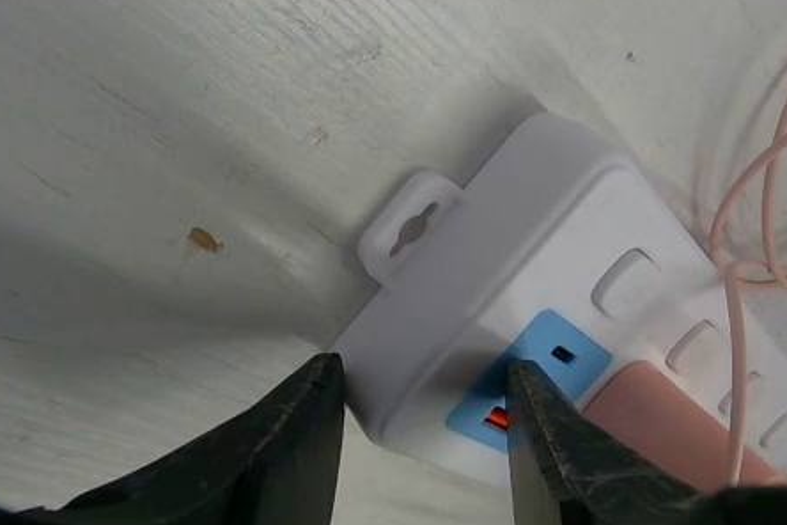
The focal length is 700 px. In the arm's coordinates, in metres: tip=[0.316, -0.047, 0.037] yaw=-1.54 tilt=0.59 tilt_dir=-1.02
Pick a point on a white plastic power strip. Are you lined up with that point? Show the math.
White plastic power strip: at (559, 227)
Spot straight below the gripper: (424, 374)
Error right in the image ~ 0.025 m
Error up in the image ~ 0.034 m
Image right, in the arm's axes = (cos(yaw), sin(yaw)) = (cos(-1.54), sin(-1.54)) = (0.031, -1.000)
Image up, in the arm's axes = (-sin(yaw), cos(yaw)) = (1.000, 0.031)
Move = error right * image right + error up * image up = 0.025 * (0.031, -1.000) + 0.034 * (1.000, 0.031) = (0.035, -0.024) m
Goal = tip + move = (0.316, -0.047) + (0.035, -0.024) = (0.351, -0.071) m
Distance to move = sqrt(0.035**2 + (-0.024)**2) = 0.042 m
Lined up (within 0.02 m)? 0.042 >= 0.02, so no
